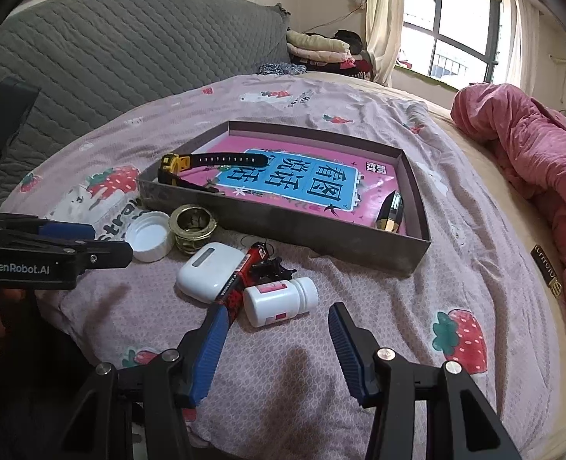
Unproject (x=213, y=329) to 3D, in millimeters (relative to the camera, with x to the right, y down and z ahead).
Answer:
(-30, 42, 93)

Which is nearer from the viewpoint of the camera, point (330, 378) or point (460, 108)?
point (330, 378)

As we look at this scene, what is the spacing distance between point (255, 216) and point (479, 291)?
0.238m

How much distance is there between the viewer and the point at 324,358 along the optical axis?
0.136 m

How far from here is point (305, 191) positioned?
0.873ft

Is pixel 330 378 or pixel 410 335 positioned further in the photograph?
pixel 410 335

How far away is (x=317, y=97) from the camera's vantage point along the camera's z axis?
0.658 metres

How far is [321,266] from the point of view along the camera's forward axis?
0.633 ft

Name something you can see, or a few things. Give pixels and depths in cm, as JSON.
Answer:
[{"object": "tray", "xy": [321, 233], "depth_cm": 19.4}, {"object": "white pill bottle", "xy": [279, 295], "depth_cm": 14.8}, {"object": "bed", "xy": [417, 317], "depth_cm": 15.8}]

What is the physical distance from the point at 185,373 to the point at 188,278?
105 millimetres

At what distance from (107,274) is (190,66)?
987 mm

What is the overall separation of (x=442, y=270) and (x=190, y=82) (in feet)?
3.508

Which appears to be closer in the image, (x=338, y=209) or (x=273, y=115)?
(x=338, y=209)

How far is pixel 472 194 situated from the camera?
0.294 meters

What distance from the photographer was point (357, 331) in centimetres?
8.9

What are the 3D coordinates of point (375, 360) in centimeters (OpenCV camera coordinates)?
(3.3, 4.5, 7.0)

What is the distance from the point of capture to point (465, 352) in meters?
0.127

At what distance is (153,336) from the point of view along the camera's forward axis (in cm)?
14.4
